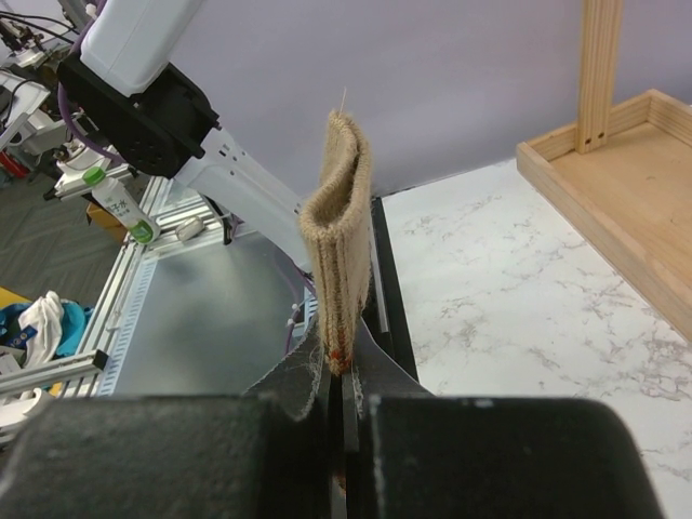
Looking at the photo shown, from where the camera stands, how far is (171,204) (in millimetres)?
1040

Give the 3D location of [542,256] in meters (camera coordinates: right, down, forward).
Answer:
(0.283, -0.005, 0.600)

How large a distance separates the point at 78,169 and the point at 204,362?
0.891 metres

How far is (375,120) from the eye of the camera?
756 millimetres

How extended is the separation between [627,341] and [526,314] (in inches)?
4.52

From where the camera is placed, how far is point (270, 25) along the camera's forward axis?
0.632 m

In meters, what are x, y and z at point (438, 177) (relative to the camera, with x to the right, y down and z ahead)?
(0.180, -0.157, 0.806)

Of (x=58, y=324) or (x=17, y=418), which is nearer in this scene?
(x=17, y=418)

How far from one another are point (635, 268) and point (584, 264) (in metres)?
0.067

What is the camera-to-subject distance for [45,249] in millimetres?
2907

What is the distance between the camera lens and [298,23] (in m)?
0.632

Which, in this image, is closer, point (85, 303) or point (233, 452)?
point (233, 452)

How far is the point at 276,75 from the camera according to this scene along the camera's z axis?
0.686m

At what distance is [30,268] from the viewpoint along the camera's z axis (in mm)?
2788

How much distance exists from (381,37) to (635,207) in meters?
0.453

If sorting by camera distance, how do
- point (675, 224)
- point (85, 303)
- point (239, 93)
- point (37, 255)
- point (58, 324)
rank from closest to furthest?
point (675, 224) → point (239, 93) → point (58, 324) → point (85, 303) → point (37, 255)

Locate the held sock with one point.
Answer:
(344, 260)

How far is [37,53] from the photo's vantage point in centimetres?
342.5
